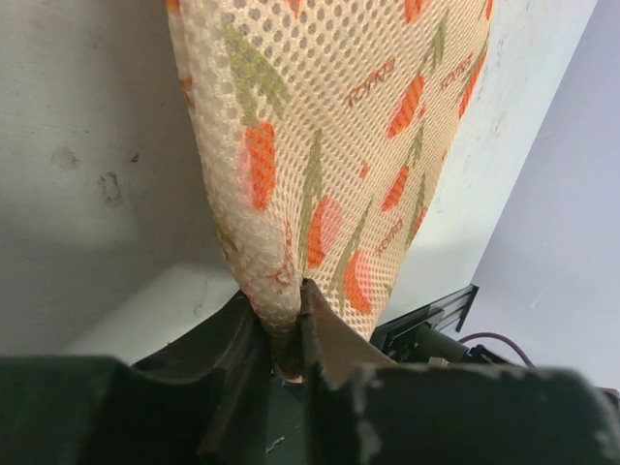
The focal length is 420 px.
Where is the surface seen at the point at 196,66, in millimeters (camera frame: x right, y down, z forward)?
(-23, -34, 84)

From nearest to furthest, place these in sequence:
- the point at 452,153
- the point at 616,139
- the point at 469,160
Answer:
the point at 452,153
the point at 469,160
the point at 616,139

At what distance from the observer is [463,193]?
451 millimetres

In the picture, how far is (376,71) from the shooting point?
0.14 metres

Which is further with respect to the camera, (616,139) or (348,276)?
(616,139)

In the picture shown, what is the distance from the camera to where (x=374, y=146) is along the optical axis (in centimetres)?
16.0

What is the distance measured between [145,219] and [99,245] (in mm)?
17

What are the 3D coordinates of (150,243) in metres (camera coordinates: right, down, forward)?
(-0.055, 0.004, 0.144)

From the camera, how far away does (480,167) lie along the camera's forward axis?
0.46 meters

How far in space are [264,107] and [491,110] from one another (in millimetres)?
371

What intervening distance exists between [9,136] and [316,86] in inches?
3.09

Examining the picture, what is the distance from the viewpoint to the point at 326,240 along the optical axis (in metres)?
0.15

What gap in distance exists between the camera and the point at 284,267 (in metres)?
0.11

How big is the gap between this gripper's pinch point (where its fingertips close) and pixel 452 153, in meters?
0.27

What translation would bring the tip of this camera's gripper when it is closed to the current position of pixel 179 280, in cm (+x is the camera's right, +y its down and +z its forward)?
(-4.1, 0.0, 1.3)

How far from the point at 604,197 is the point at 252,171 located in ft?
2.37

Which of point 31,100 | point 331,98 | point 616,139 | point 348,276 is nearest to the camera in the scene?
point 31,100

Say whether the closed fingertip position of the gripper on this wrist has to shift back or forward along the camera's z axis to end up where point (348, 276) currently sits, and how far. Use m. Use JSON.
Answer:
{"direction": "forward", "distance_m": 0.026}

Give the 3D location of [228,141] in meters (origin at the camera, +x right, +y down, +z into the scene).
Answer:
(-0.018, -0.020, 0.092)

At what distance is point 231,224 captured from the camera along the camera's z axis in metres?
0.10

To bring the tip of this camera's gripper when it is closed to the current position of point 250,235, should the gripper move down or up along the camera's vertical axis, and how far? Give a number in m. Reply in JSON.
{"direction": "up", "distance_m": 0.018}

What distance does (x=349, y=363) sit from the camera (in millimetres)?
75

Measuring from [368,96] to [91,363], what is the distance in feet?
0.43

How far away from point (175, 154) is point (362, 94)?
0.07 m

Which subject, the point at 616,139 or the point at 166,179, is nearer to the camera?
the point at 166,179

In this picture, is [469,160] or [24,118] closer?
[24,118]

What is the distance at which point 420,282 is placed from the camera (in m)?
0.46
